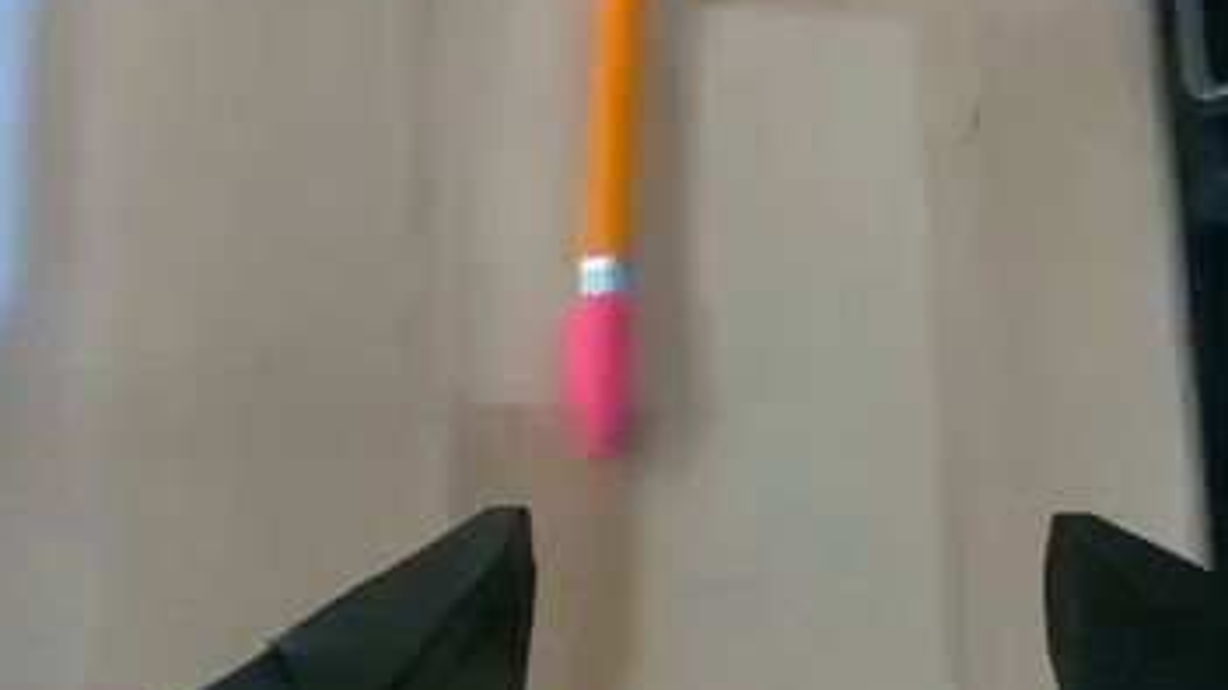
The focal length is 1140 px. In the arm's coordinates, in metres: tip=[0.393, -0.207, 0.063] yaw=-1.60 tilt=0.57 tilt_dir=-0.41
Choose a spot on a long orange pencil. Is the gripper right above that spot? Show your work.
Long orange pencil: pixel (603, 327)
Spot straight below the gripper: (657, 570)
Gap right in the picture: about -0.011 m
Gap up in the picture: about 0.039 m
Picture right, in the arm's axes = (cos(yaw), sin(yaw)) = (cos(-1.60), sin(-1.60)) = (-0.029, -1.000)
Picture up, in the arm's axes = (-sin(yaw), cos(yaw)) = (1.000, -0.029)
Move = gap right * picture right + gap up * picture up = -0.011 * (-0.029, -1.000) + 0.039 * (1.000, -0.029) = (0.039, 0.010) m
Target = tip + move = (0.393, -0.207) + (0.039, 0.010) = (0.432, -0.197) m
Length of the move = sqrt(0.039^2 + 0.010^2) = 0.040 m
Lined up (within 0.02 m)? 0.040 >= 0.02, so no
